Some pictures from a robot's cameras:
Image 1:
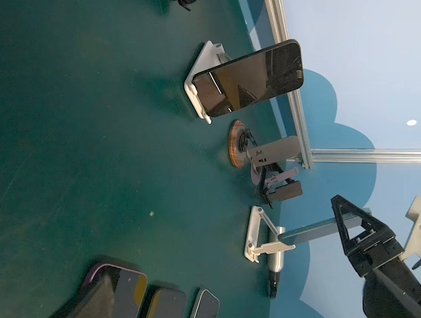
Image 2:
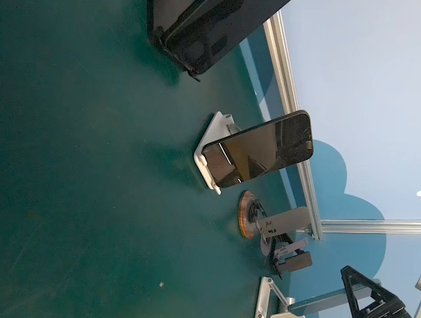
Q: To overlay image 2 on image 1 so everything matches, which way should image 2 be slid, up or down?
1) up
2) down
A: 1
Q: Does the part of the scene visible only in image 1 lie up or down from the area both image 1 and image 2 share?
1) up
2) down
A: 2
